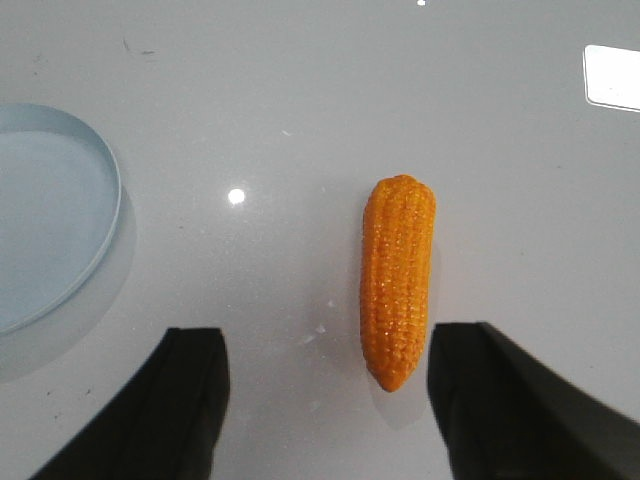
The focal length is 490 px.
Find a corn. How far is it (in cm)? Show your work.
Pixel: (398, 281)
Edges: (387, 391), (402, 174)
Apparent size = sqrt((402 - 387)^2 + (391 - 174)^2) = 218 px
True size: about 13.7 cm
Depth = focal length * true size / apparent size = 490 * 13.7 / 218 = 30.8 cm
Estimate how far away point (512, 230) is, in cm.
35.0
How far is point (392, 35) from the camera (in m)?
0.439
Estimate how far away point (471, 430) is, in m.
0.087
